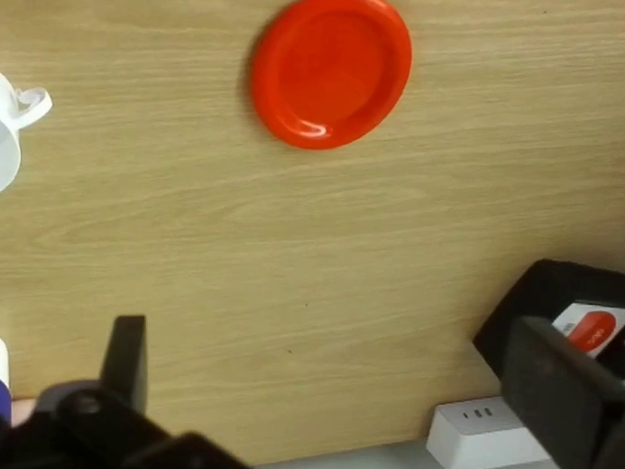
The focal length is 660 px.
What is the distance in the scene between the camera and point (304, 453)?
873 mm

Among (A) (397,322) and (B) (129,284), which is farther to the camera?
(A) (397,322)

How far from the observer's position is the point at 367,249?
686 mm

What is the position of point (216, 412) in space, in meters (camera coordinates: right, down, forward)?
(-0.113, 0.212, 0.771)

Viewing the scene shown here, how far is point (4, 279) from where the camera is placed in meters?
0.57

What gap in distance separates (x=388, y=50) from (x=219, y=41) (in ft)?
0.45

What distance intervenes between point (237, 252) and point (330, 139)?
143 mm

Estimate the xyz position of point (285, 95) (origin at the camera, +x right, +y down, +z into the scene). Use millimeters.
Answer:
(-23, -114, 549)

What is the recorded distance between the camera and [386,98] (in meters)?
0.57

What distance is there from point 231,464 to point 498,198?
643 mm

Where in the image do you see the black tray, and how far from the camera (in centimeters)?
(568, 282), 76.2 centimeters

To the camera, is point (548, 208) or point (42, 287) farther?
point (548, 208)

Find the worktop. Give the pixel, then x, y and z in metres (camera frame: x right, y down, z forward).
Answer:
[170,239], at (-0.131, 0.004, 0.602)

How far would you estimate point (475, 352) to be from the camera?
0.84 metres

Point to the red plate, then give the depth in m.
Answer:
(332, 68), 0.550 m

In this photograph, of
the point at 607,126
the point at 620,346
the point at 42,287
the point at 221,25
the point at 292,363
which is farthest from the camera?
the point at 620,346

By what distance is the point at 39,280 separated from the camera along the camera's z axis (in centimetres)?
58.3

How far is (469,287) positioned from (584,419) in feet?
2.10

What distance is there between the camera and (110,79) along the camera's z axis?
1.631ft

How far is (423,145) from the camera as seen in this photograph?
0.63m
